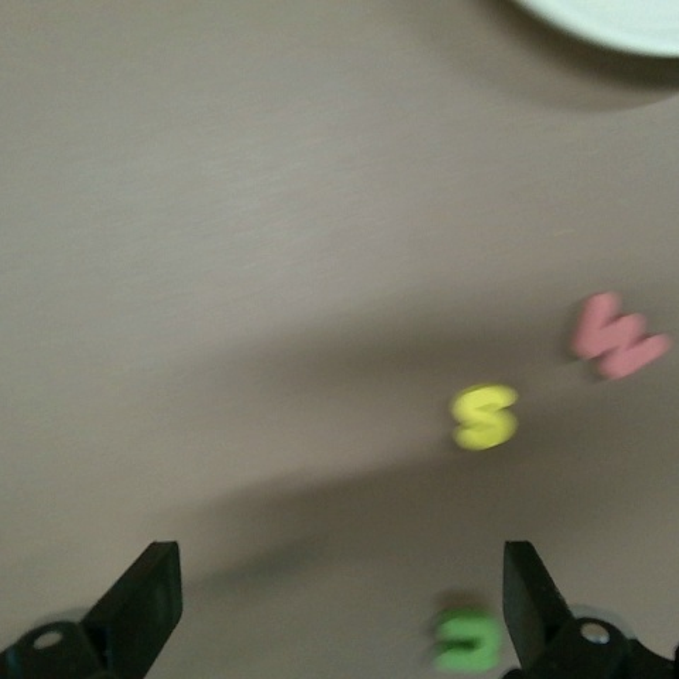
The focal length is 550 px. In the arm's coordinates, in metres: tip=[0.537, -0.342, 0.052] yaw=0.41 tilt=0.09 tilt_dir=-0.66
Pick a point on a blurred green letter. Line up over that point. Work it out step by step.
Blurred green letter: pixel (464, 638)
Going straight down, the gripper lands at: (345, 474)
Offset right in the picture ≈ 0.049 m
Offset up in the picture ≈ -0.075 m
Picture right, in the arm's axes = (cos(yaw), sin(yaw)) = (cos(0.41), sin(0.41)) = (0.917, 0.399)
Picture up, in the arm's axes = (-sin(yaw), cos(yaw)) = (-0.399, 0.917)
Move = offset right * picture right + offset up * picture up = 0.049 * (0.917, 0.399) + (-0.075) * (-0.399, 0.917) = (0.075, -0.049) m
New position = tip + move = (0.537, -0.342) + (0.075, -0.049) = (0.612, -0.391) m
Length of the move = sqrt(0.075^2 + (-0.049)^2) = 0.090 m
Lined up before the move (within 0.02 m)? 0.090 >= 0.02, so no
